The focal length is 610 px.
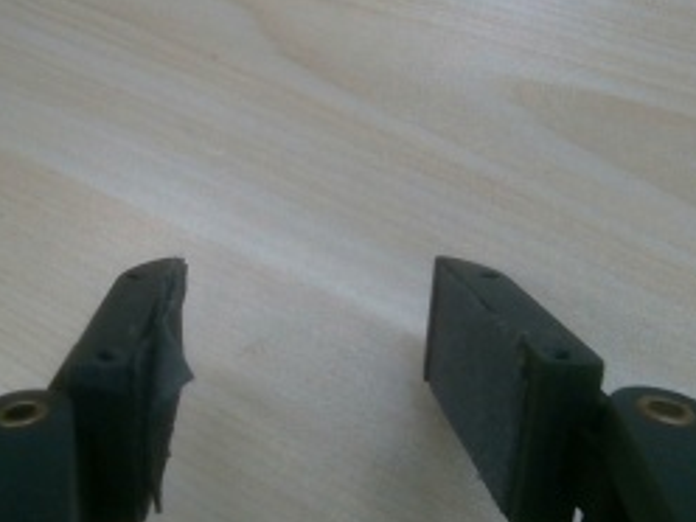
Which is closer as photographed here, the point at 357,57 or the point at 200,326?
the point at 200,326

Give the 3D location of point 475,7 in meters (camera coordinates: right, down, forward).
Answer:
(0.032, -0.065, 0.162)

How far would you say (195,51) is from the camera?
15.6 centimetres

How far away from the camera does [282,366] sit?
124 millimetres

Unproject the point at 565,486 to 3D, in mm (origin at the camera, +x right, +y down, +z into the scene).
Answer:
(25, 26, 75)

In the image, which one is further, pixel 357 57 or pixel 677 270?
pixel 357 57

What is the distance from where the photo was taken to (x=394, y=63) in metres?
0.154

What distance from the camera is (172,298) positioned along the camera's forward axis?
3.57 inches

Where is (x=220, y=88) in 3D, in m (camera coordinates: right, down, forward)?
(-0.032, -0.044, 0.151)

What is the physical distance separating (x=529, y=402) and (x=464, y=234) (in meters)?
0.068

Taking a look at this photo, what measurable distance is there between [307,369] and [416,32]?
9.0 cm

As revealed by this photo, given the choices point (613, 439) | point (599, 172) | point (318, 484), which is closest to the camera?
point (613, 439)

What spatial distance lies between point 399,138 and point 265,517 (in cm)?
8.8

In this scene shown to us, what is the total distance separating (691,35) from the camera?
0.158m

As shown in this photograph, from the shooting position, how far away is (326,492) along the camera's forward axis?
0.115 metres

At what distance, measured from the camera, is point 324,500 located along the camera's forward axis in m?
0.114

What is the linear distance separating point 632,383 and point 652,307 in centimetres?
1.7

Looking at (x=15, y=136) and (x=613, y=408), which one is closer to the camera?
(x=613, y=408)

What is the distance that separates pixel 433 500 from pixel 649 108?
10.1cm

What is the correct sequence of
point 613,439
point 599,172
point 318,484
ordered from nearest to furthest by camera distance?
point 613,439 < point 318,484 < point 599,172

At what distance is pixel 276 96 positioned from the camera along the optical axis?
15.0 centimetres

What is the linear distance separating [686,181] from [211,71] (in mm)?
111

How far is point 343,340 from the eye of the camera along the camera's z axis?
0.126m
